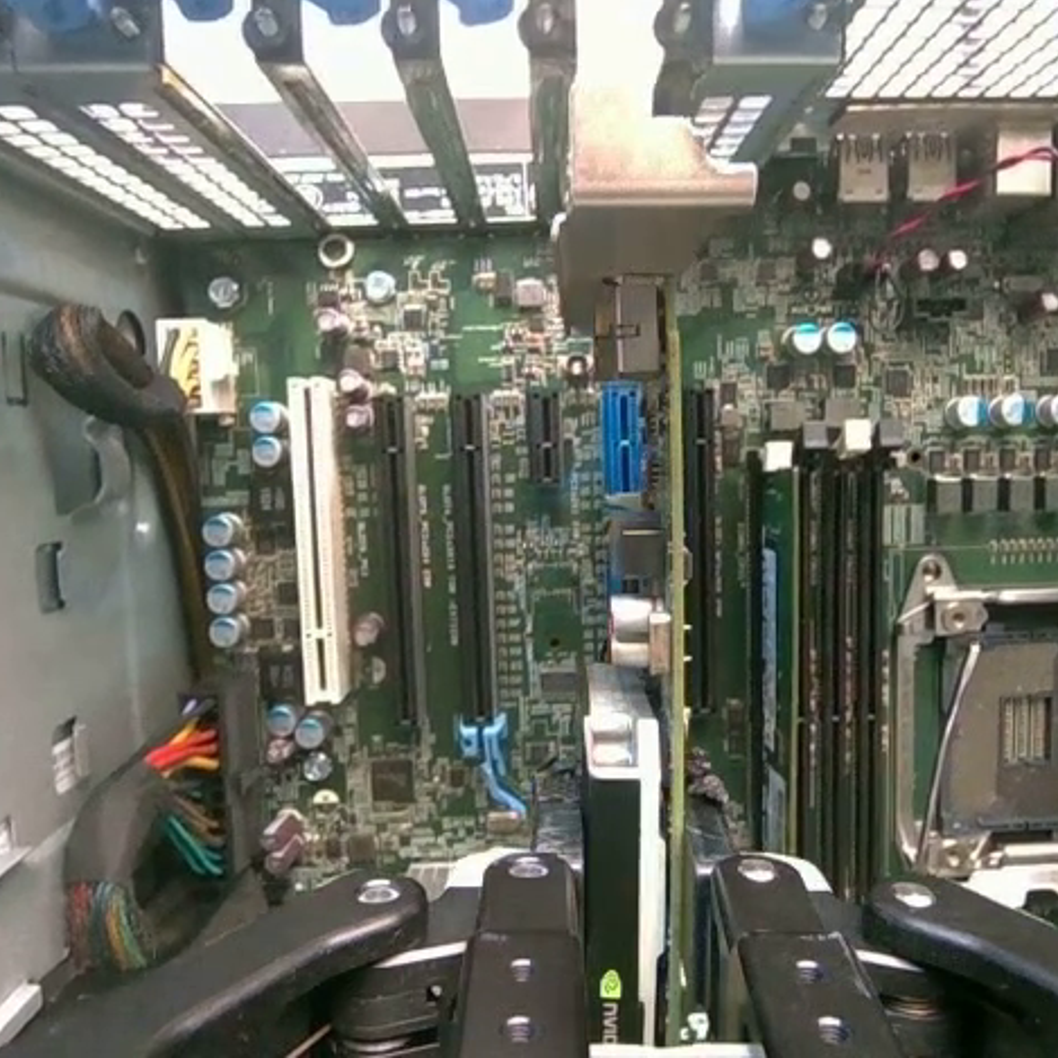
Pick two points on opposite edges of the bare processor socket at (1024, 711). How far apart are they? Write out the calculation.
Real span: about 8.2 cm
Edge pixels: (1023, 586), (1026, 868)
Apparent span = sqrt((1026 - 1023)^2 + (868 - 586)^2) = 282 px
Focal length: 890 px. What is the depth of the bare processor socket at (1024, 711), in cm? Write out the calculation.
Distance from the camera = focal length * real span / apparent span = 890 * 8.2 / 282 = 25.9 cm
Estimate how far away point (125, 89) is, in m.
0.14
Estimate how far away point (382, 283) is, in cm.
23.8
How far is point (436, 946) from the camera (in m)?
0.10
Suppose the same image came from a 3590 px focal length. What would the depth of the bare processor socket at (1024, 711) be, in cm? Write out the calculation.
Distance from the camera = focal length * real span / apparent span = 3590 * 8.2 / 282 = 104.4 cm
